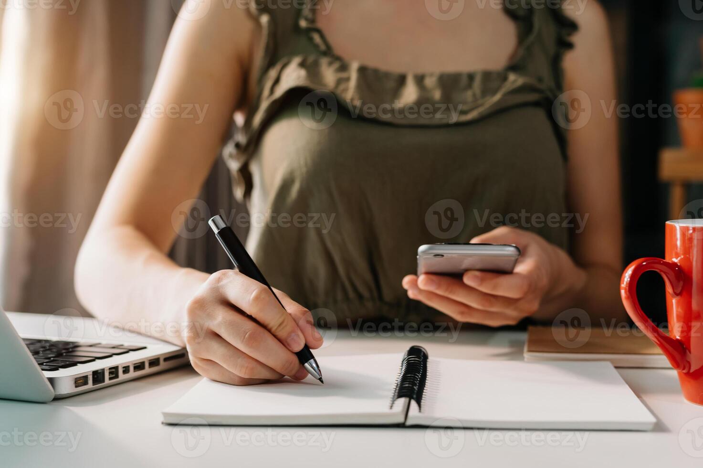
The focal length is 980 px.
(1) The spiral notebook at (426, 395), length end to end?
A: 0.079 meters
B: 0.282 meters
C: 0.534 meters
D: 0.149 meters
Solution: B
(2) what's the real distance the spiral notebook at (426, 395) to the brown notebook at (592, 346)
A: 0.184 meters
B: 0.294 meters
Solution: A
(3) Which lies at the greater depth: the spiral notebook at (426, 395) or the brown notebook at (592, 346)?
A: the spiral notebook
B: the brown notebook
Solution: B
